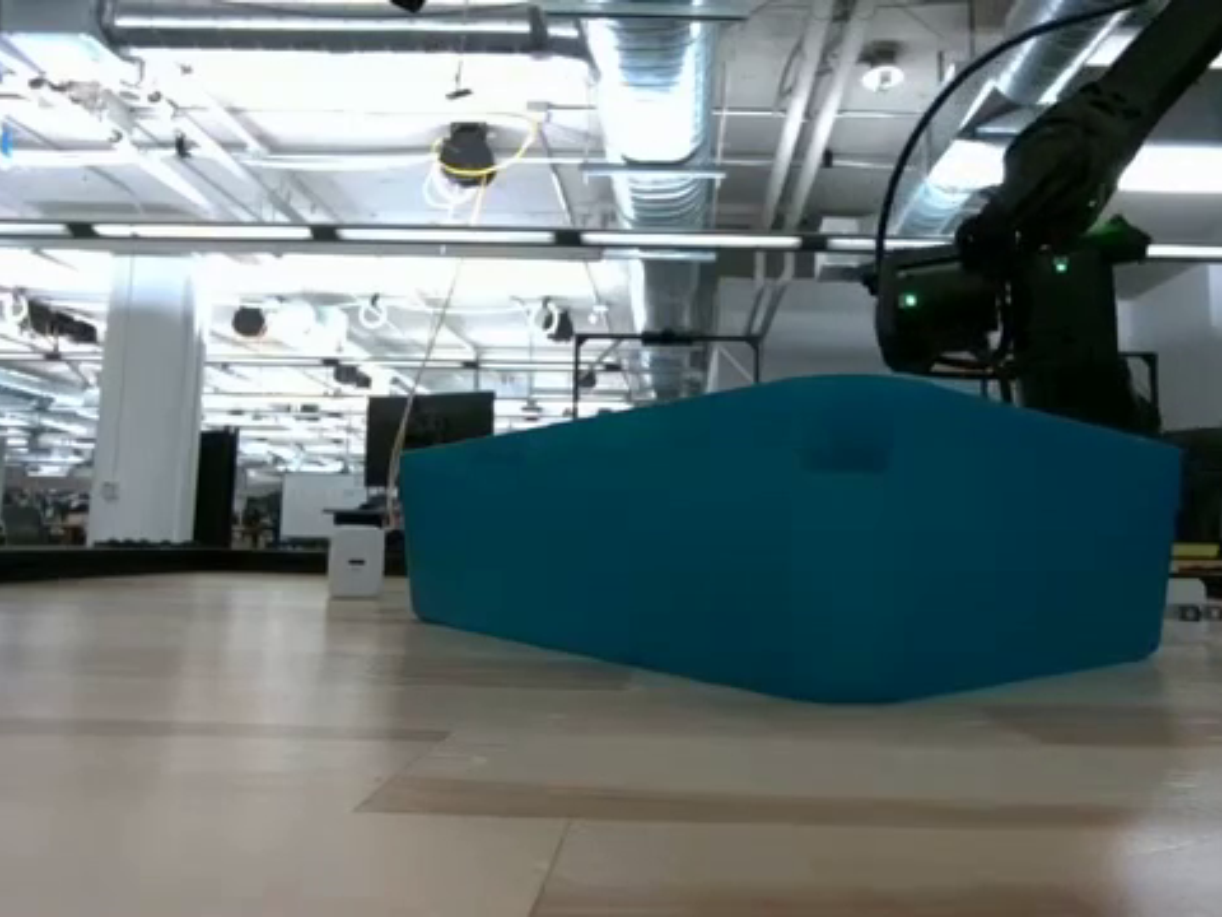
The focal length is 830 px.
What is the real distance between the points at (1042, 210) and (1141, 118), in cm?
6.7
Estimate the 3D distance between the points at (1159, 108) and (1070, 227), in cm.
7.7
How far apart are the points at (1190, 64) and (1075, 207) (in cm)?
9.5
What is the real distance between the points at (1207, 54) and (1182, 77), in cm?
2.2
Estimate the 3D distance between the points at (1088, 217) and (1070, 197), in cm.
4.3
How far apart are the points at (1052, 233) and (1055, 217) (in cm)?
2.4
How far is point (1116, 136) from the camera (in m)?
0.45
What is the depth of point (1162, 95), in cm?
45.5
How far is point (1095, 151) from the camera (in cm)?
45.3
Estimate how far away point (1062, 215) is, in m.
0.47
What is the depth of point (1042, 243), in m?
0.51
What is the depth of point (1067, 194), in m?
0.46
